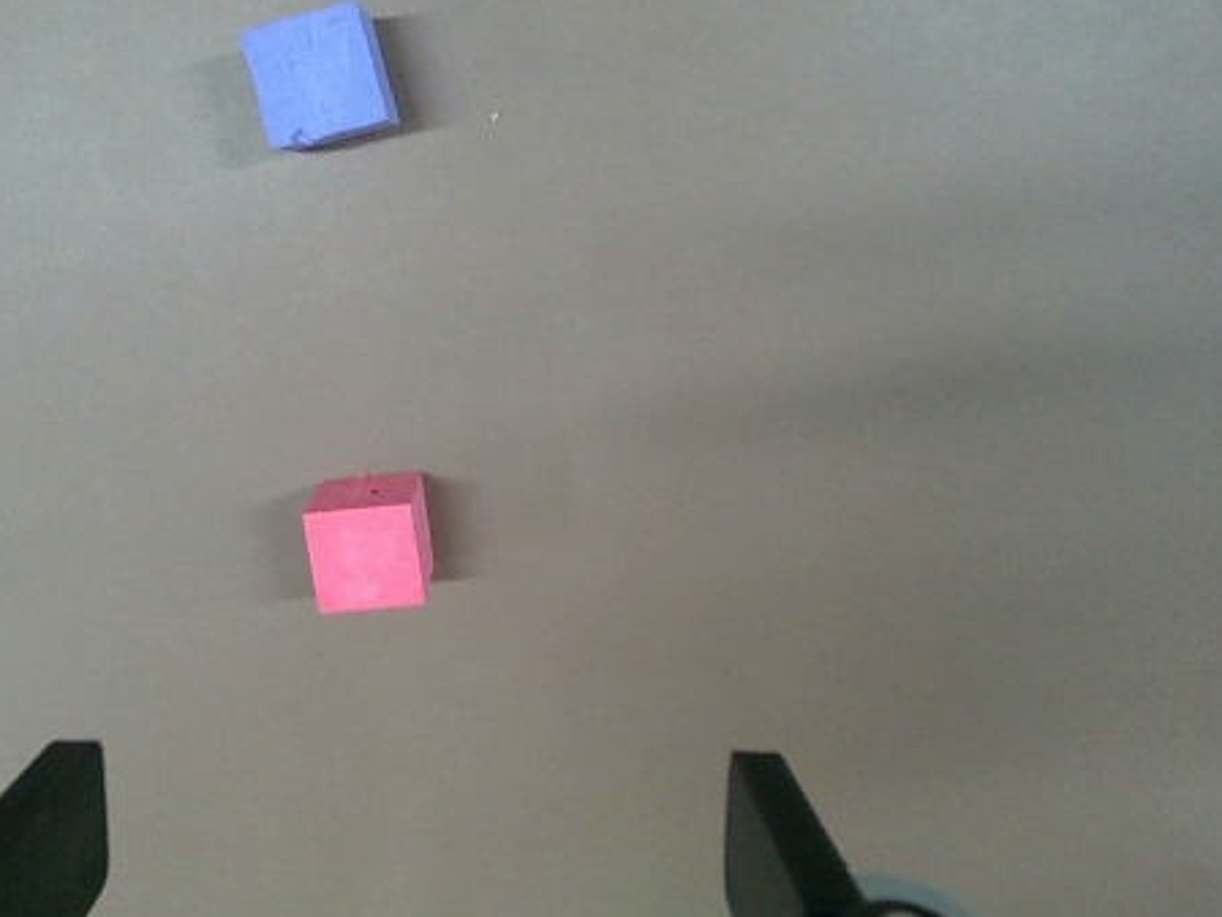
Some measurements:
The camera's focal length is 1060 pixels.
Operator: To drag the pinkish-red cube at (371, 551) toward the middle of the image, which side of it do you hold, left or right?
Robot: right
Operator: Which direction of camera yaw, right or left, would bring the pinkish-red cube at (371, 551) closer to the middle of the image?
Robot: left
